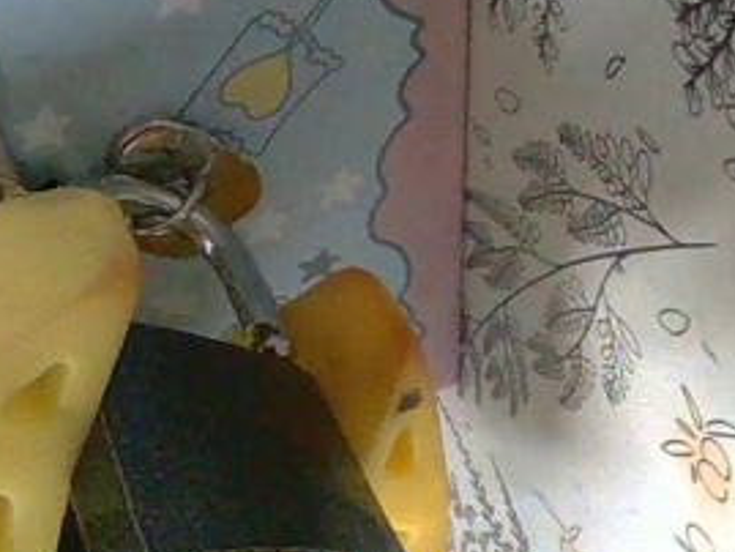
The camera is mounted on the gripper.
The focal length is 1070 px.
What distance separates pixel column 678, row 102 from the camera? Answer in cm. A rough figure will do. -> 10 cm, roughly.
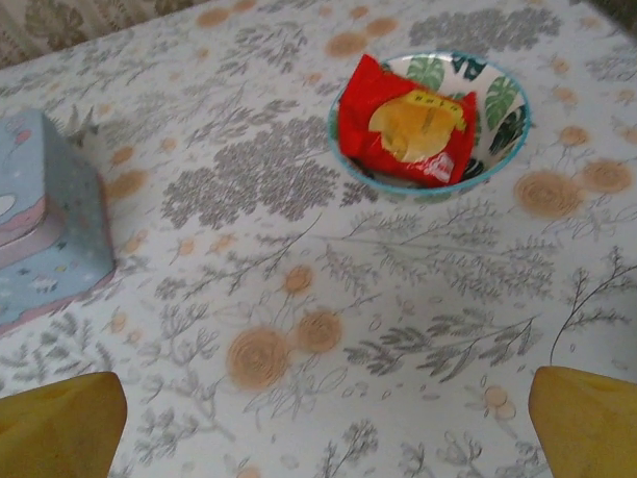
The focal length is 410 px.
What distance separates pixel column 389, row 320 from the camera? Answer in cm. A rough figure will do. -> 25 cm, roughly.
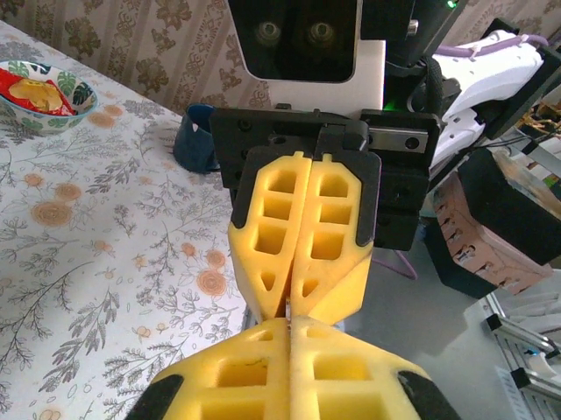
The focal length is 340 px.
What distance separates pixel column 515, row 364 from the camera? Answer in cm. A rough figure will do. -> 67 cm, roughly.
